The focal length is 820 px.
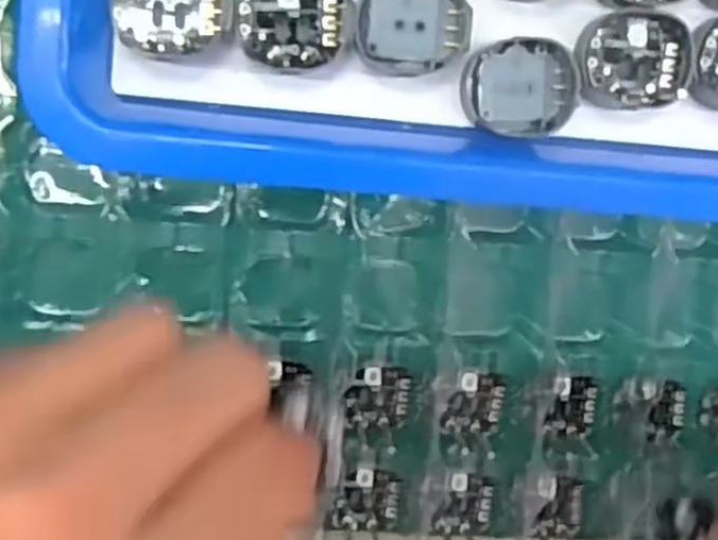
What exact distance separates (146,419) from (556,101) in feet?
0.43

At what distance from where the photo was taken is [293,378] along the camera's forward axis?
0.25m

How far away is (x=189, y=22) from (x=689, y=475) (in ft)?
0.64

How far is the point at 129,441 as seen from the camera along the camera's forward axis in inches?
5.38

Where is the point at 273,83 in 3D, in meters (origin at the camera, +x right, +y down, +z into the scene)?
(-0.022, -0.047, 0.206)

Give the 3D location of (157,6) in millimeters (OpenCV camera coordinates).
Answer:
(-48, -62, 192)

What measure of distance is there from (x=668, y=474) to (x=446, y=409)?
2.70 inches

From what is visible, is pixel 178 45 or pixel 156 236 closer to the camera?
pixel 178 45

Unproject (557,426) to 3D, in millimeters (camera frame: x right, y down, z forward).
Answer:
(62, 49, 260)

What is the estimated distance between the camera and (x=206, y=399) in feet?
0.48

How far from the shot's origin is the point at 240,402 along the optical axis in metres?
0.15

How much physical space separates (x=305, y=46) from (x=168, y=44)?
33 millimetres

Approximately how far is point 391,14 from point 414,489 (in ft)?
0.47

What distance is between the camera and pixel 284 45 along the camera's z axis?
0.20m

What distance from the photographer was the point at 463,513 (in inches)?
10.37

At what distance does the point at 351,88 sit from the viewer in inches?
8.28

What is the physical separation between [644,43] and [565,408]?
11.5 cm

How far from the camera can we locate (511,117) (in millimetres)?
211

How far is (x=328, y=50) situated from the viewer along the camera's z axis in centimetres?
20.0
